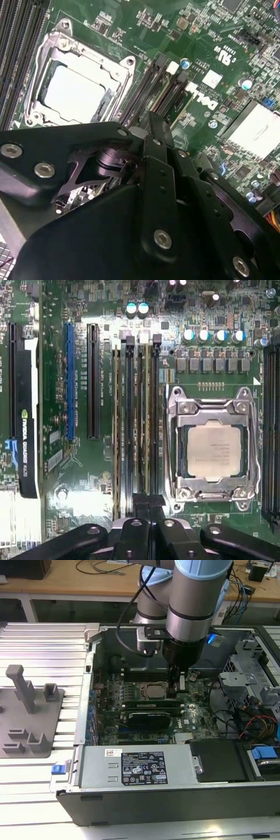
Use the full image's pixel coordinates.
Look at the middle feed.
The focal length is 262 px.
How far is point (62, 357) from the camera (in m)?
0.18
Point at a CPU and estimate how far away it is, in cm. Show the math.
Position in the image: (214, 451)
Edge pixels: (214, 421), (214, 481)
Apparent size = 481 - 421 = 60 px
Physical size ~ 4.8 cm
Depth = focal length * physical size / apparent size = 262 * 4.8 / 60 = 21.0 cm
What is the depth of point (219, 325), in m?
0.21
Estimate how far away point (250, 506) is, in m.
0.22
